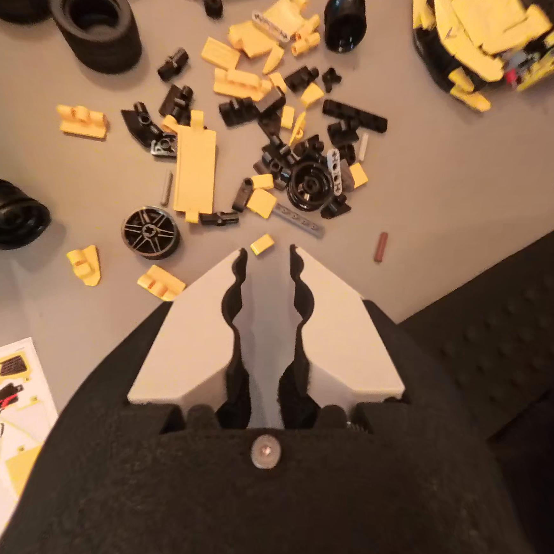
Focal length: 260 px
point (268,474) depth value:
0.047 m
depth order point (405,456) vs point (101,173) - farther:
point (101,173)
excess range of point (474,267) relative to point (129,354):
0.144 m
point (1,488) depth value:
0.133 m
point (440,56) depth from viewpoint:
0.221 m
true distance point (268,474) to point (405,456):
0.026 m
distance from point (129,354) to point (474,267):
0.254 m
